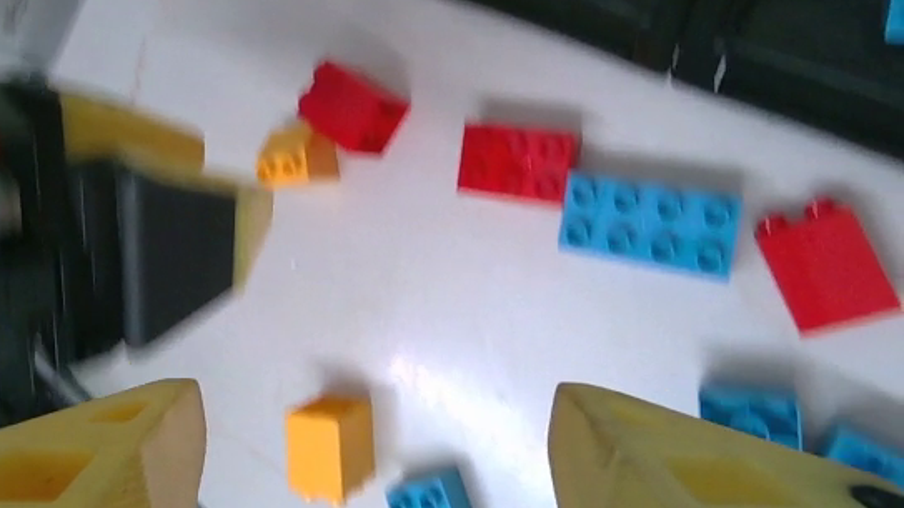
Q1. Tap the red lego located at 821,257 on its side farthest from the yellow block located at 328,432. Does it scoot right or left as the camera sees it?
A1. left

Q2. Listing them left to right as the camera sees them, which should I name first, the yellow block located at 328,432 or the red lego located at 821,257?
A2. the yellow block

